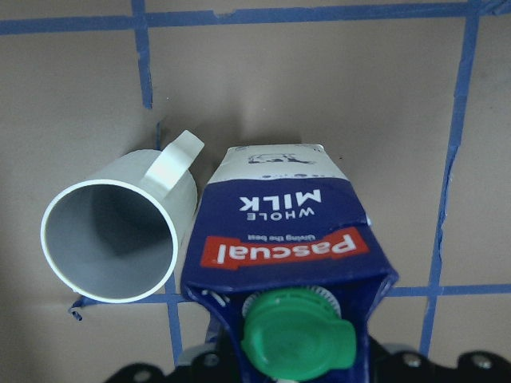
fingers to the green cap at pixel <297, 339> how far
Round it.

5 centimeters

